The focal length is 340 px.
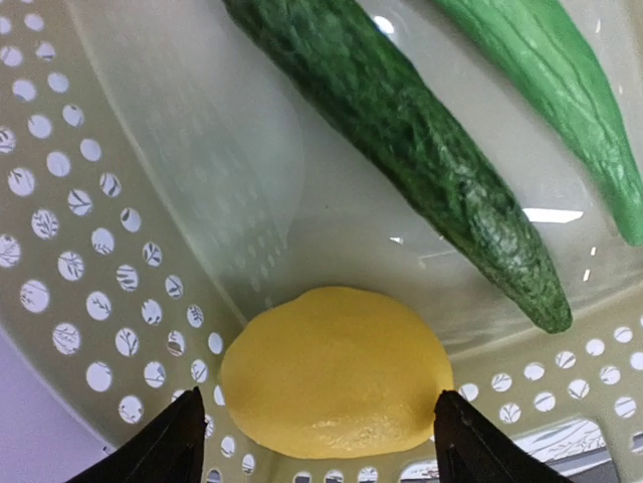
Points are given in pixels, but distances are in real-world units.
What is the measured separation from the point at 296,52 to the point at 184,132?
0.058 metres

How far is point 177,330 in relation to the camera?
10.7 cm

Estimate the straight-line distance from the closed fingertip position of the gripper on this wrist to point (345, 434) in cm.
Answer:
1.1

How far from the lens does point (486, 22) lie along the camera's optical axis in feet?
0.218

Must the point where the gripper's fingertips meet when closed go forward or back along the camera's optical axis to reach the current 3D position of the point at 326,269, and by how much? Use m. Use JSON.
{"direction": "forward", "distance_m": 0.037}

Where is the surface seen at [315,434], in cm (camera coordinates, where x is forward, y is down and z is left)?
(8.9, 5.8, 0.1)

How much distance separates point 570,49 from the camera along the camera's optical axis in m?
0.063

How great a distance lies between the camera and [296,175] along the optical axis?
0.116 m

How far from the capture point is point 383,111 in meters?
0.079

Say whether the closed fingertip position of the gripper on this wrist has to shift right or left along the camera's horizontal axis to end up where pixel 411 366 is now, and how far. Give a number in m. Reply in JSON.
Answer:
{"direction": "right", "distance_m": 0.028}

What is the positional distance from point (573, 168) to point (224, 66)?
0.126 metres

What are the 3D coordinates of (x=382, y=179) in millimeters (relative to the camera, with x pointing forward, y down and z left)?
(111, -19, -21)

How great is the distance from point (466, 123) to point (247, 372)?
106 millimetres

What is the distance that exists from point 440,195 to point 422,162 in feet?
0.035

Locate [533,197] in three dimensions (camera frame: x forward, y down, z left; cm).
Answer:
(10.6, -1.4, -7.7)

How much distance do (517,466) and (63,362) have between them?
108mm

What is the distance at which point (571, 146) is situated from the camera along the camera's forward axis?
8.2 cm

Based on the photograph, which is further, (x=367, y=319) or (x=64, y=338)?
(x=367, y=319)

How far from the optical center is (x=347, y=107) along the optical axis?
80 mm

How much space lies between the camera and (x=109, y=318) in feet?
0.276

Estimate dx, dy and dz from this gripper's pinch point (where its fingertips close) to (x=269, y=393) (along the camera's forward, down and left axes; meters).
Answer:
(0.001, -0.005, 0.015)

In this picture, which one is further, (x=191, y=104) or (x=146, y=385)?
(x=191, y=104)

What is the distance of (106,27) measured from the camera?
97 mm

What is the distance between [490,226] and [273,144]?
7.3 cm
